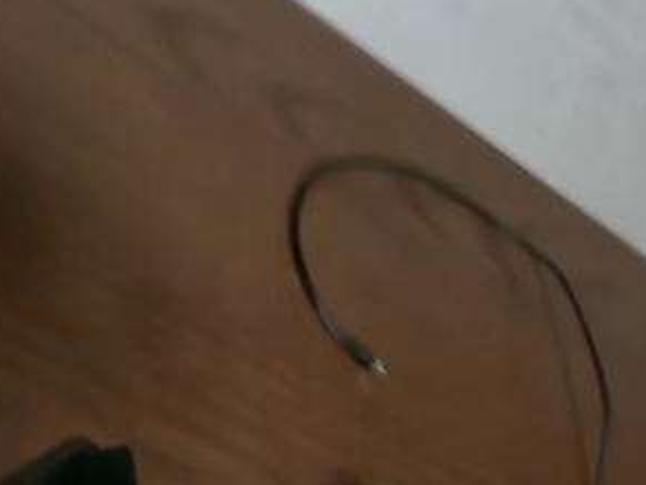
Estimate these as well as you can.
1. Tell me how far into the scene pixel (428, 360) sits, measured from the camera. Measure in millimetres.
475 mm
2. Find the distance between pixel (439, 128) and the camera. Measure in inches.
23.3 in
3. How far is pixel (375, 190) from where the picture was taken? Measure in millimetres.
510 mm
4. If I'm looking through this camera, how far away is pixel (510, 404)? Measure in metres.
0.508 m
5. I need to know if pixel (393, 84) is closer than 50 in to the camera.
yes
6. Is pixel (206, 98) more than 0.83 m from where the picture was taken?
no
